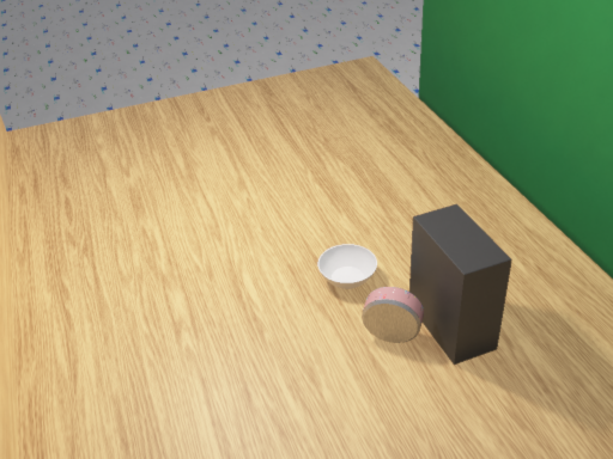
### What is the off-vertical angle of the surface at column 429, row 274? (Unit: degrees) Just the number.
0

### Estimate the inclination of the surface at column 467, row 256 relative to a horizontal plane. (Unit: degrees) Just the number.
0

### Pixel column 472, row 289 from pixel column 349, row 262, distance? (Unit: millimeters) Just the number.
289

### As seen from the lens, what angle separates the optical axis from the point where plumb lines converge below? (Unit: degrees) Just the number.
52

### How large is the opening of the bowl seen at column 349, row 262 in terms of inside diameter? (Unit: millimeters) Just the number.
90

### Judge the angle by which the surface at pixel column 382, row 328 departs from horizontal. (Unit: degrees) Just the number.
90

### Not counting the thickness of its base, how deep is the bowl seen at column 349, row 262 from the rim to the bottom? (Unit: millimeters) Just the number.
30

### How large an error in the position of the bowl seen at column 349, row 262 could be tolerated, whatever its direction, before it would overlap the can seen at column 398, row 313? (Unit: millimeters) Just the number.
55

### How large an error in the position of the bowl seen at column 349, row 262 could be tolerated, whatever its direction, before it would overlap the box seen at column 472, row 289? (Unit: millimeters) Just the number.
63

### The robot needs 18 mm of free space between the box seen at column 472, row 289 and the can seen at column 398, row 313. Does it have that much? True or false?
False.

